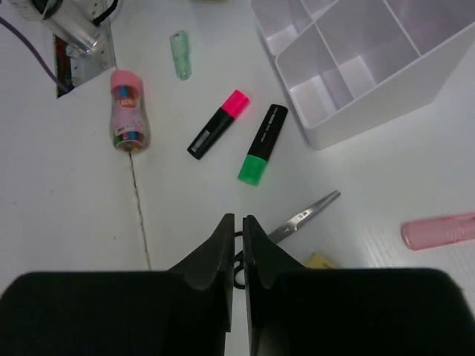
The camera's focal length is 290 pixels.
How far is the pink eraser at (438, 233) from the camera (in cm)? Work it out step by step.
Physical size ≈ 2.6 cm
Opposite edges: (436, 217), (441, 245)
Size in the image = sqrt((441 - 436)^2 + (245 - 217)^2) = 28 px
Distance = focal length * physical size / size in the image = 290 * 2.6 / 28 = 26.9 cm
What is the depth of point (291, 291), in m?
0.040
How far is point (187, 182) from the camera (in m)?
0.391
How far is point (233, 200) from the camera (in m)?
0.361
